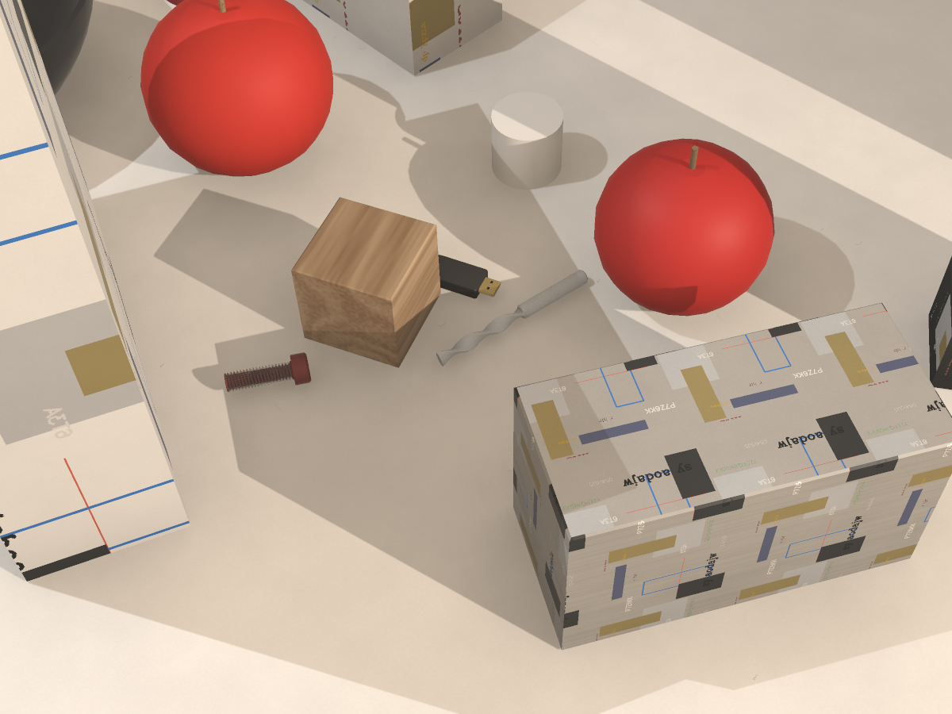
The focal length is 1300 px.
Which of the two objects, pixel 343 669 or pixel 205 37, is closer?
pixel 343 669

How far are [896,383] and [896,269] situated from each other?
0.146m

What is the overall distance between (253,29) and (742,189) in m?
0.213

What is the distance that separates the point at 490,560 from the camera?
47.4 cm

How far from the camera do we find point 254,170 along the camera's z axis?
573 mm

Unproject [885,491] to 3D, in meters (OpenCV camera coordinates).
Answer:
(0.133, 0.044, 0.423)

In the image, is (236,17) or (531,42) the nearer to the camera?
(236,17)

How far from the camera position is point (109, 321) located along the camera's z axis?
39.0 cm

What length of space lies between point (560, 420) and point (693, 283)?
0.368 feet

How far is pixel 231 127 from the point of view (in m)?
0.548

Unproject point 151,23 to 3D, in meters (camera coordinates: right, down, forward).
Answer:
(-0.167, -0.171, 0.670)

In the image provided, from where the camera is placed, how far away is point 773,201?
0.583 m

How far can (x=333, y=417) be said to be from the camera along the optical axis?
0.515 meters

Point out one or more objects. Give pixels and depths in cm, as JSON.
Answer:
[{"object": "bolt", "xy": [272, 374], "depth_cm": 51.7}, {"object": "box", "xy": [726, 471], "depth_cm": 40.5}]

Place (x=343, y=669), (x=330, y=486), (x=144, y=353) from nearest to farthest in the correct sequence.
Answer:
1. (x=343, y=669)
2. (x=330, y=486)
3. (x=144, y=353)

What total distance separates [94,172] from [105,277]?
0.185 meters

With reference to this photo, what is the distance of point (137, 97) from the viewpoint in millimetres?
635

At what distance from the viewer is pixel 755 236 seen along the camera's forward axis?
0.503m
